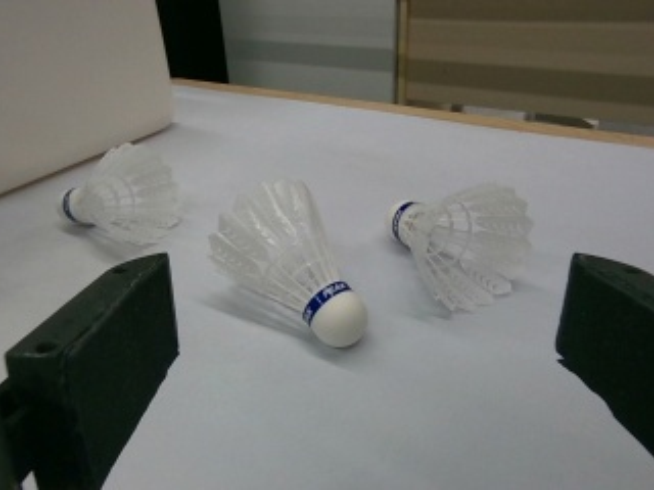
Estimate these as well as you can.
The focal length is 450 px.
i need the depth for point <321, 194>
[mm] The depth is 328 millimeters.
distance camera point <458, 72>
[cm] Point <458, 72> sits about 141.2 centimeters away.
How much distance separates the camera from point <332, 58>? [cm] It's about 157.0 centimeters away.
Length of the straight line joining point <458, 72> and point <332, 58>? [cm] I'd say 44.6 centimeters.
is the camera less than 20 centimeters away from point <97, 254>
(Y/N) N
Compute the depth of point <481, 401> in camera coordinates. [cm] The depth is 17.2 centimeters.
